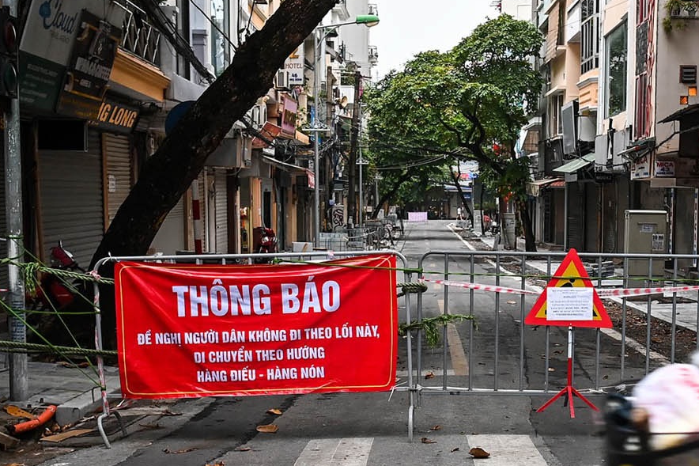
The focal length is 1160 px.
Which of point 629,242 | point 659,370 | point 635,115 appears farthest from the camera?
point 635,115

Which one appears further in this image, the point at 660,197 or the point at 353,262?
the point at 660,197

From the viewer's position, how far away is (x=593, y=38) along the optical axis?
46.3m

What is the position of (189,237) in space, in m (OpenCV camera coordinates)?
(-3.88, 0.16, 29.60)

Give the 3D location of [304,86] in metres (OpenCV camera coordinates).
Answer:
(-1.97, -6.63, 54.89)

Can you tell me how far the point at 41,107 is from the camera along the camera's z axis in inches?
689

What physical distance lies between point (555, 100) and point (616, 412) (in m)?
58.2

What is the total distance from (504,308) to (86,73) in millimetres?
7423

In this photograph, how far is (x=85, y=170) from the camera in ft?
74.8

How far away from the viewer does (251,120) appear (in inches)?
1373

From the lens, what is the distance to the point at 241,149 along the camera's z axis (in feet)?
108

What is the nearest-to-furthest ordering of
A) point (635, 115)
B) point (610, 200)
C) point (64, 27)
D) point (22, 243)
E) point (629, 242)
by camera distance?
point (22, 243) → point (64, 27) → point (629, 242) → point (635, 115) → point (610, 200)

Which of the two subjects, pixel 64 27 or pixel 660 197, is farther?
pixel 660 197

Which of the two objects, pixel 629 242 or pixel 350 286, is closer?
pixel 350 286

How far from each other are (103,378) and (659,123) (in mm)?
25148

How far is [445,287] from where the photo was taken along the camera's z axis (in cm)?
1030

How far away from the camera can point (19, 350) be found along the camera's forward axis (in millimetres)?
9999

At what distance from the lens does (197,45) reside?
29868mm

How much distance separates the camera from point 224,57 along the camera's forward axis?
32386mm

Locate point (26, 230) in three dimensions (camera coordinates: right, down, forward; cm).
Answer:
(-491, 0, 1883)

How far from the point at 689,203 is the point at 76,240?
18763mm

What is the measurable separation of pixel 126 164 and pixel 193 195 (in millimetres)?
4632

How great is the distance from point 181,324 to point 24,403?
2.34 m
